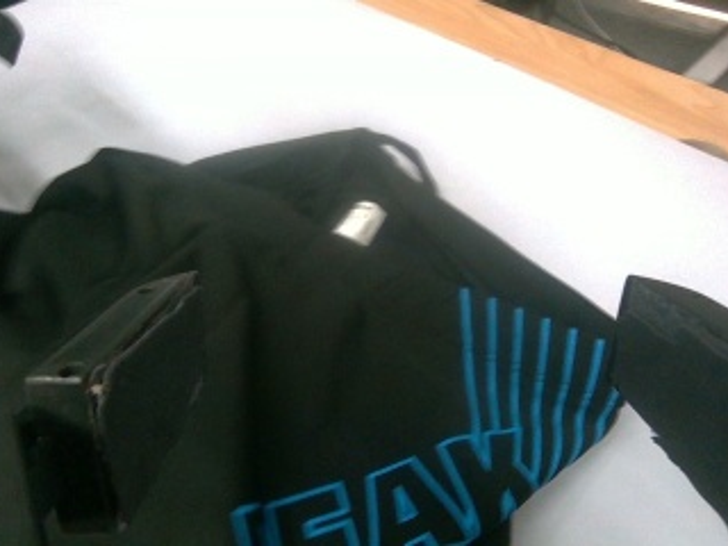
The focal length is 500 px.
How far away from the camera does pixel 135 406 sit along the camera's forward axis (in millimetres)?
67

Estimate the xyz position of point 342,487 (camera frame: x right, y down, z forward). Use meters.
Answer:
(-0.008, 0.082, 0.188)

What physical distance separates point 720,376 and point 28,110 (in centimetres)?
43.1

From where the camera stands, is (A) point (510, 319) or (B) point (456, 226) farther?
(B) point (456, 226)

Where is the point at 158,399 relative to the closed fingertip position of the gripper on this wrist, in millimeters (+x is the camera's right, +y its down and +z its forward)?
(-38, 13, -38)

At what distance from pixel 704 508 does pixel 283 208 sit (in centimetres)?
23.2

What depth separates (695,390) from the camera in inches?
2.93

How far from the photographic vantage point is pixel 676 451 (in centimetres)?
7.8

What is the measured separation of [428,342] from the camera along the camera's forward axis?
228 mm

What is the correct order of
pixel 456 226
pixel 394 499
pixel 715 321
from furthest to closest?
1. pixel 456 226
2. pixel 394 499
3. pixel 715 321

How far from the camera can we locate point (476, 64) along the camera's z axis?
0.363 metres

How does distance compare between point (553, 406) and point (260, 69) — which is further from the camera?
point (260, 69)

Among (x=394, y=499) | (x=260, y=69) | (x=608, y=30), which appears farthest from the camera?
(x=608, y=30)

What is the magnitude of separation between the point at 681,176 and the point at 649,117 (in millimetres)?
84

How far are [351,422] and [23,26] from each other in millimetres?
460

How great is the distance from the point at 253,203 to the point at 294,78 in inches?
5.31

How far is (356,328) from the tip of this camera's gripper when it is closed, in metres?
0.123

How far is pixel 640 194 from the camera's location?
0.285 metres

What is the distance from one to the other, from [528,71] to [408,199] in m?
0.197

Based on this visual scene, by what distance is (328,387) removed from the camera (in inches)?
8.48

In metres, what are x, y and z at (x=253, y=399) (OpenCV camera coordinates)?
(-0.047, 0.054, 0.209)

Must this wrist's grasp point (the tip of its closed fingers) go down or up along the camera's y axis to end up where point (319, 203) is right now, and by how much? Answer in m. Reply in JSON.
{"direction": "up", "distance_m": 0.045}

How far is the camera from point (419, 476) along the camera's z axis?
186 millimetres

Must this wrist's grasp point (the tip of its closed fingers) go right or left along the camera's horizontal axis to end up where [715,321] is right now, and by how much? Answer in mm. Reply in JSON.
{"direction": "right", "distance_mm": 46}

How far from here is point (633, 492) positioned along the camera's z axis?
0.633ft

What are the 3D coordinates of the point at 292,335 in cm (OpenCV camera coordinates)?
(-3.3, 2.9, 23.0)

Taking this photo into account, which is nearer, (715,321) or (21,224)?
(715,321)
